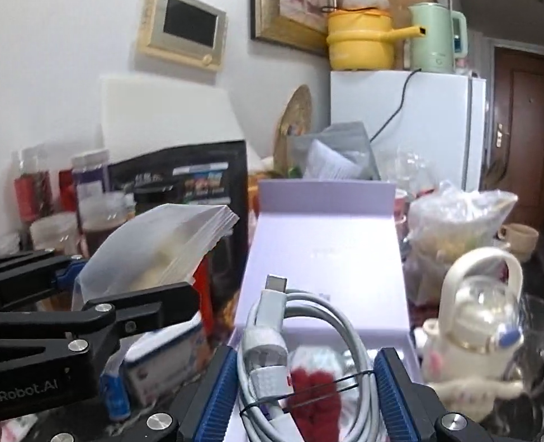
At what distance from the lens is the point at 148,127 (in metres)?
0.613

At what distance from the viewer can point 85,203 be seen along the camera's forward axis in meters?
0.362

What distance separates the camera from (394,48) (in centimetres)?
100.9

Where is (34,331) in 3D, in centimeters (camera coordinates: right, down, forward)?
(-8.7, 3.6, 9.9)

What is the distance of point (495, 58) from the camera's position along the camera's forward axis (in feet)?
9.304

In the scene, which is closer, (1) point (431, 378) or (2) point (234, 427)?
(1) point (431, 378)

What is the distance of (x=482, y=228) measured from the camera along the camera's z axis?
18.10 inches

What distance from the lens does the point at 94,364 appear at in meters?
0.093

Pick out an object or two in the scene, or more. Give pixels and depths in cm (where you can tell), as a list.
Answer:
- coiled white charging cable (347, 335)
- open lavender box (326, 239): 51.6 cm
- cream teapot-shaped toy (476, 306): 26.6 cm
- glass cup (531, 346)

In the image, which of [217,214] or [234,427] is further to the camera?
[234,427]

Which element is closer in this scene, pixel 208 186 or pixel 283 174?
pixel 208 186

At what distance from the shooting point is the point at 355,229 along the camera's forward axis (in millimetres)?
525

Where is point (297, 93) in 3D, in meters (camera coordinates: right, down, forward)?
(0.051, -0.288, 0.738)

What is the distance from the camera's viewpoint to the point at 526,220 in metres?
3.101

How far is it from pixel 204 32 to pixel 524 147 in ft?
11.894

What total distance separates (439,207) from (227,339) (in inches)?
14.86

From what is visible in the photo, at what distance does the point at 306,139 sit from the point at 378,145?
0.421 metres

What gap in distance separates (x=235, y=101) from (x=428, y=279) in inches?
24.19
